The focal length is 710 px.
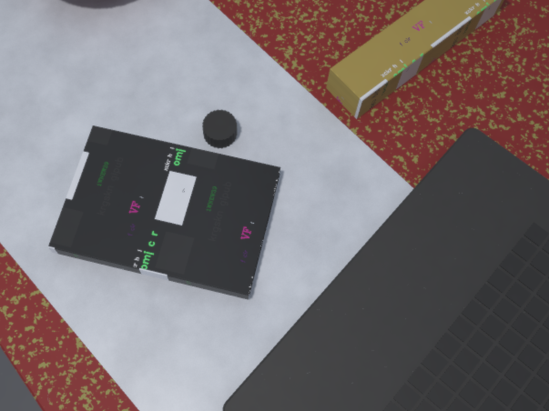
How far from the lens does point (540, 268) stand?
2.068 ft

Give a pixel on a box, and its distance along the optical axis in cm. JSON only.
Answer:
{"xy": [411, 45], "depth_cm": 68.4}

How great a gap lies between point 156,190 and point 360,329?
0.219 meters

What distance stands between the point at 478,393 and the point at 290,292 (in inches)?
6.88

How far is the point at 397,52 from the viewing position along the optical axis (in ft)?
2.233

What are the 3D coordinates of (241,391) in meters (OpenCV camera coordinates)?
(-0.027, 0.153, 0.582)

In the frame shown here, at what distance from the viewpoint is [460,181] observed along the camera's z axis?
660 millimetres

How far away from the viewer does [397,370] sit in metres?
0.593

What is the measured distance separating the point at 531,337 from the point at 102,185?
1.298 ft

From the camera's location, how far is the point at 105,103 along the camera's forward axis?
2.265 feet

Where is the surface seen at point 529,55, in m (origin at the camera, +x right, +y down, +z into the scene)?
(0.257, -0.151, 0.728)

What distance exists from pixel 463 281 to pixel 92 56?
418 millimetres

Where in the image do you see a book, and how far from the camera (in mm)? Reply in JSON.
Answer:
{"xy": [167, 211], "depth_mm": 634}

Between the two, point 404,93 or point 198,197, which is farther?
point 404,93

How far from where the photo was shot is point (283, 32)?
0.728m

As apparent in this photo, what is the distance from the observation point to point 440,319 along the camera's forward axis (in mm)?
611

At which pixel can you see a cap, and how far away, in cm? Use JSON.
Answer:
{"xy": [219, 128], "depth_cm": 66.5}

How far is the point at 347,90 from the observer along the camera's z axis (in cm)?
67.1
